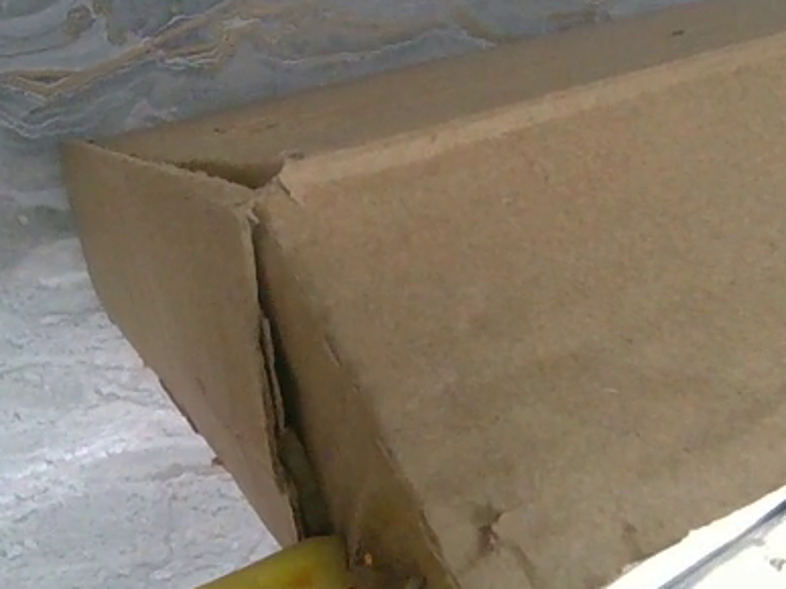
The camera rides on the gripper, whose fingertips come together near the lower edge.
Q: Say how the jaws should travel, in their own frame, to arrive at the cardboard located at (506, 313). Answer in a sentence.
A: Measured from the fingertips in the gripper frame, the cardboard located at (506, 313) lies 17mm right, 32mm up and 6mm forward.
